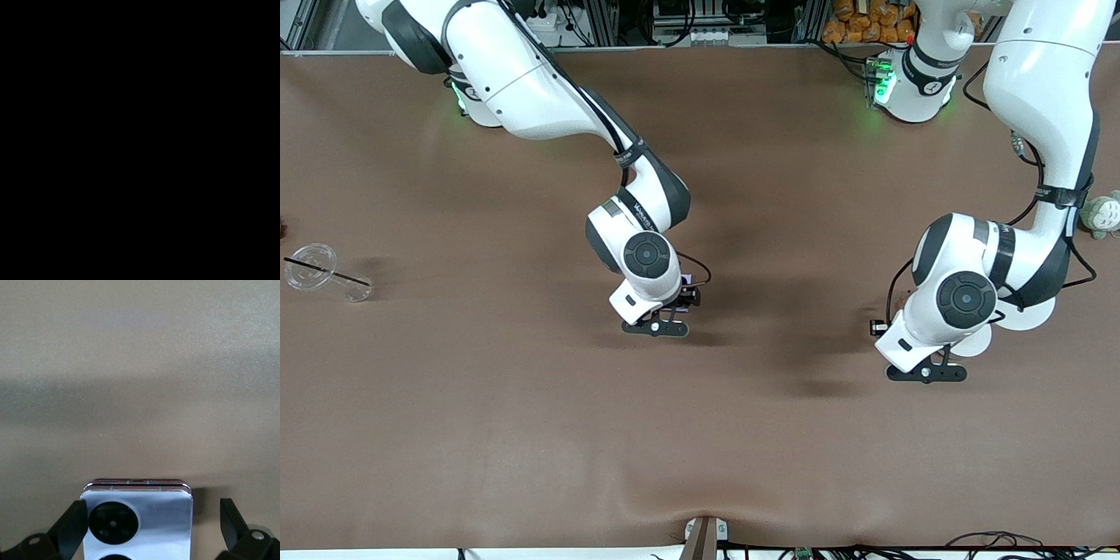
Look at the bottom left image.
the phone seen at [137, 525] lateral offset - 10 millimeters left.
